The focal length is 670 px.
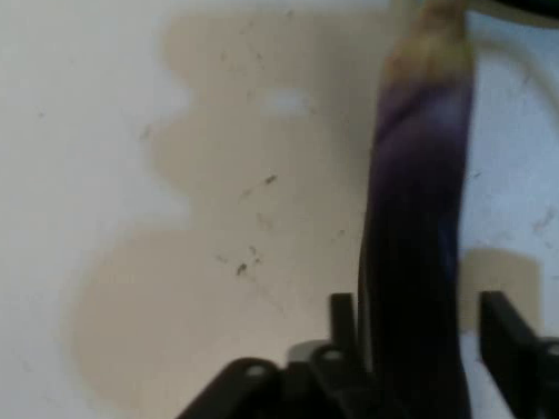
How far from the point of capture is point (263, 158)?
0.843 ft

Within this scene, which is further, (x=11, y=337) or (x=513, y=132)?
(x=11, y=337)

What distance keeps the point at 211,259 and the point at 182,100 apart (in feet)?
0.206

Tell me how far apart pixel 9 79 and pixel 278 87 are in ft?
0.353

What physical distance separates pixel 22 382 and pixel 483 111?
215 mm

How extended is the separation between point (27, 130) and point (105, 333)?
87 millimetres

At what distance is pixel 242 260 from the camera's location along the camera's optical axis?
26.3cm

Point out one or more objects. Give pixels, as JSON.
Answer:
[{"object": "eggplant", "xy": [417, 225]}]

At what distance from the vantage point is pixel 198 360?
271 mm

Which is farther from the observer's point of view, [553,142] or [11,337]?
[11,337]

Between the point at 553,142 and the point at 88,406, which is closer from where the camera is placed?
the point at 553,142

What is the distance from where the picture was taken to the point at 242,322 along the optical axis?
26.6 cm

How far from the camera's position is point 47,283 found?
0.279 m

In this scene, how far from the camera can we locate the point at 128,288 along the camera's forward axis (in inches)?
10.74

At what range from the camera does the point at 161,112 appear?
26.2cm

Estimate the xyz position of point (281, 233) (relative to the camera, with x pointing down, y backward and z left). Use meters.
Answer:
(0.009, -0.259, -0.001)

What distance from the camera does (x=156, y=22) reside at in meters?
0.258

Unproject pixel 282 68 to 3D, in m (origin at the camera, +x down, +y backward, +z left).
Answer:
(-0.053, -0.252, -0.001)
